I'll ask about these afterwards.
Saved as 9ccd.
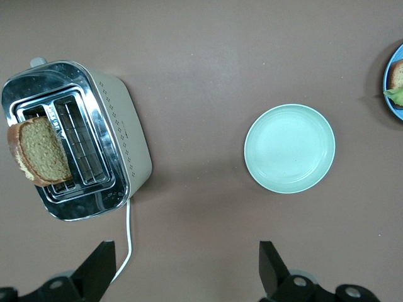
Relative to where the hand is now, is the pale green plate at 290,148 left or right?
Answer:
right
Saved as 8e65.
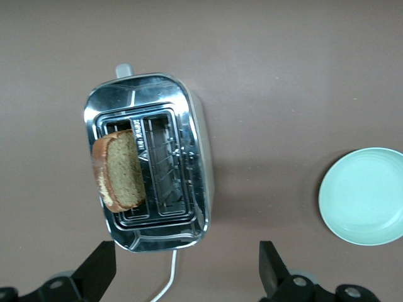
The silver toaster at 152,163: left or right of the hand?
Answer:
left
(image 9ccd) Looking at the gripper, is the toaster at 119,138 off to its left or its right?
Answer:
left
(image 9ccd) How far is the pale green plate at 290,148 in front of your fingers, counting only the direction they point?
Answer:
39.3 cm
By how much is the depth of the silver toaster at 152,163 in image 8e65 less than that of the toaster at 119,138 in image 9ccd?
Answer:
6.3 cm
